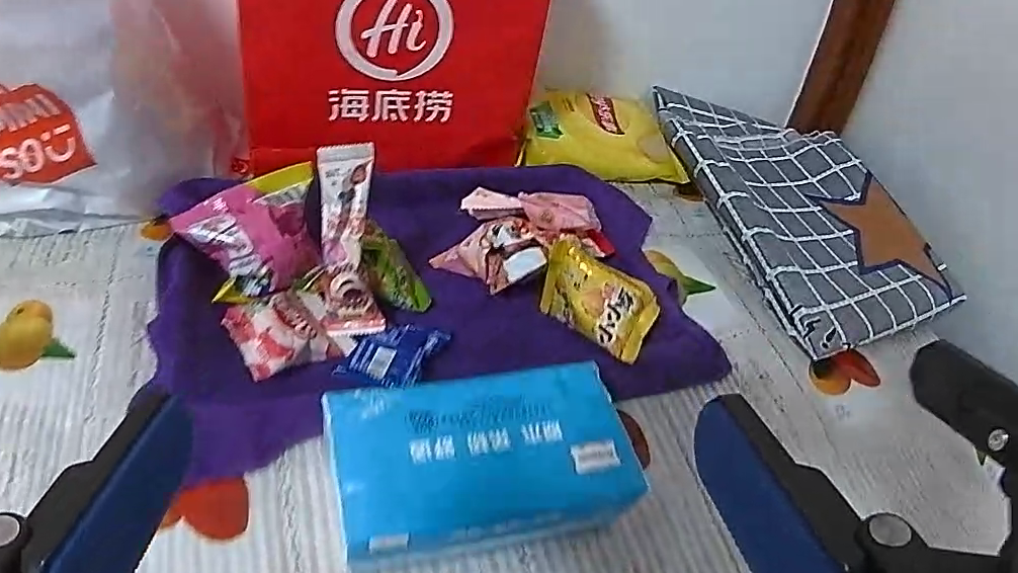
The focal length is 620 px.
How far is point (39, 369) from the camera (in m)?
0.350
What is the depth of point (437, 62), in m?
0.456
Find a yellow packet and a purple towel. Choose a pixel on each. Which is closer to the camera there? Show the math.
Yellow packet: pixel (592, 299), depth: about 38.9 cm
Purple towel: pixel (249, 422), depth: about 31.7 cm
Comparison: 31.7 < 38.9
Closer: purple towel
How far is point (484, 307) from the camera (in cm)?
44.1
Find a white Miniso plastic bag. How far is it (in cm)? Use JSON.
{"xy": [29, 61], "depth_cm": 32.8}
